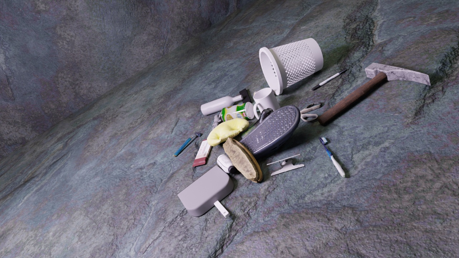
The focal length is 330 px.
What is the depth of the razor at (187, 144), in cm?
134.5
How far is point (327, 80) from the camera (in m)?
1.218
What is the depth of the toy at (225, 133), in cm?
121.2
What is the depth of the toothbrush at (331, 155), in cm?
88.8
